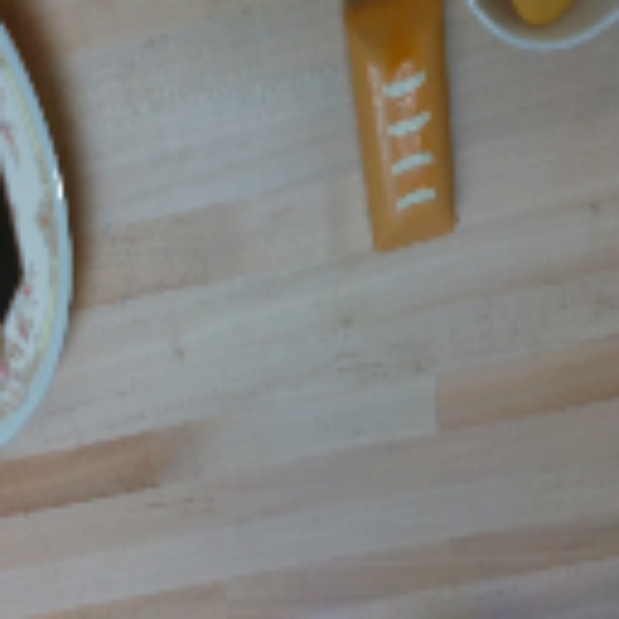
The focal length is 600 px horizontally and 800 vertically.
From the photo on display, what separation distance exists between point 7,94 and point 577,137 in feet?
1.021

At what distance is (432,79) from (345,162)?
0.061 meters

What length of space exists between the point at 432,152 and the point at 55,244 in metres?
0.218

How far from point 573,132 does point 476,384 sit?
0.130 metres

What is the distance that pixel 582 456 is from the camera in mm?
412

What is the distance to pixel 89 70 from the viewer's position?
0.327m

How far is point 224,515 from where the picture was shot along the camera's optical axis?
43.5 cm

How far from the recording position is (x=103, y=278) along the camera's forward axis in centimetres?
37.0

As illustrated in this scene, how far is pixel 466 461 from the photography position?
0.415m

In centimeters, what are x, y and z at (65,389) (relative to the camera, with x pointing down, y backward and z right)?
(4.1, -40.0, -16.3)

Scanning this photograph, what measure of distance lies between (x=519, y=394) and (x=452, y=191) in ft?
0.417

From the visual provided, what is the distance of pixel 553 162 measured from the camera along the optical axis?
34.1cm

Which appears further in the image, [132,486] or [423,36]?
[132,486]

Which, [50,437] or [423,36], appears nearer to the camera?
[423,36]

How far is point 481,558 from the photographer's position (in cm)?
44.6

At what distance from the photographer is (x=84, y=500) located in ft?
1.416

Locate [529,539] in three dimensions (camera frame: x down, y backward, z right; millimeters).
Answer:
(126, -438, 159)

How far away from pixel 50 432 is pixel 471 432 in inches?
11.29

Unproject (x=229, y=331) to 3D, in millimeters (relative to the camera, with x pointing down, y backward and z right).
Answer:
(11, -382, -52)

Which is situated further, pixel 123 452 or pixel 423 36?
pixel 123 452

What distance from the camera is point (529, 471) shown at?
41.7 centimetres
